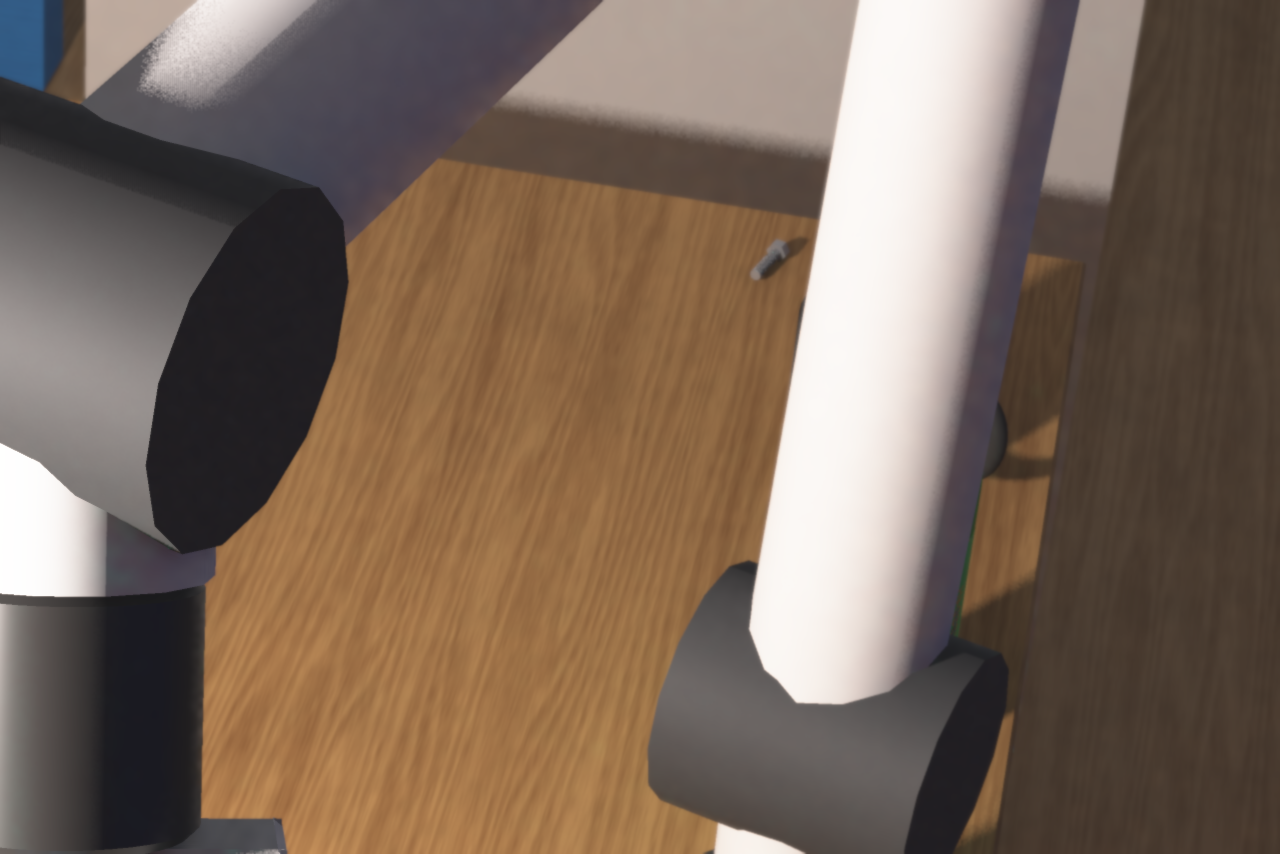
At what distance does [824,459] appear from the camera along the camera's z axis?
1500 mm

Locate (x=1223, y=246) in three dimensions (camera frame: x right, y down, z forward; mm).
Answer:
(470, -145, 3335)

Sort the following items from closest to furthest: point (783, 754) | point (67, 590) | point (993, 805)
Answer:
point (67, 590), point (783, 754), point (993, 805)

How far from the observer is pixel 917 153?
1.43m

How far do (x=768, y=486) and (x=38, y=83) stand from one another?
1.54 m

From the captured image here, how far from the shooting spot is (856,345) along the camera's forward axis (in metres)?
1.47

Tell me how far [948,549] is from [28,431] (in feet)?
1.85

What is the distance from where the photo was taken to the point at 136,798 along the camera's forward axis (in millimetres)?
1052

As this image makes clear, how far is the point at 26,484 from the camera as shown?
103.4cm

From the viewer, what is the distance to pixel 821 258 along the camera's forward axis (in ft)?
4.86

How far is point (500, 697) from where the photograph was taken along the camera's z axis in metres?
1.82

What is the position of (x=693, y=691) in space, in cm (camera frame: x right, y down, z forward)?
(2.0, 9.9, 155.6)

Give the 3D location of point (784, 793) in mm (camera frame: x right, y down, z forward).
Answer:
(54, 137, 1549)

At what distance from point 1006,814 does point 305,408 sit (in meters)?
1.70

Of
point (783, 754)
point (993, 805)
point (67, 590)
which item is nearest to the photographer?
point (67, 590)

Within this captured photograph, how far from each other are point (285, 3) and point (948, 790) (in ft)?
1.90

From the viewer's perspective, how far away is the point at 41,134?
3.415 ft

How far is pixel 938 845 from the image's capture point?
1582 millimetres

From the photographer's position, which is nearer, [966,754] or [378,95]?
[378,95]

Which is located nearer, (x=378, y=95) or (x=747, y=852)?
(x=378, y=95)

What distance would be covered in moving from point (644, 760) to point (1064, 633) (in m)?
1.15

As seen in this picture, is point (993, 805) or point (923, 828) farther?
point (993, 805)

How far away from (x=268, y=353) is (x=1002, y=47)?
434 mm
